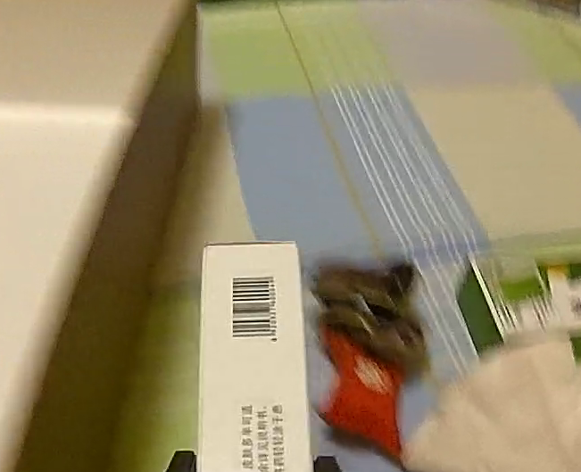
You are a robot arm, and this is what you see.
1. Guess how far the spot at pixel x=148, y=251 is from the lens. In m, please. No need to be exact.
The camera is 0.34 m from the spot at pixel x=148, y=251.
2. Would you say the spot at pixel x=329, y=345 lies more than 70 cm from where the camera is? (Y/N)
N
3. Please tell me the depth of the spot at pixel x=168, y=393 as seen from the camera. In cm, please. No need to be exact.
About 31 cm from the camera.
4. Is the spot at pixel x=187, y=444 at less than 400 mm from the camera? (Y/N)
Y
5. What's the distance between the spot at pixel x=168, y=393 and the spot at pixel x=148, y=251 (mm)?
They're about 77 mm apart.
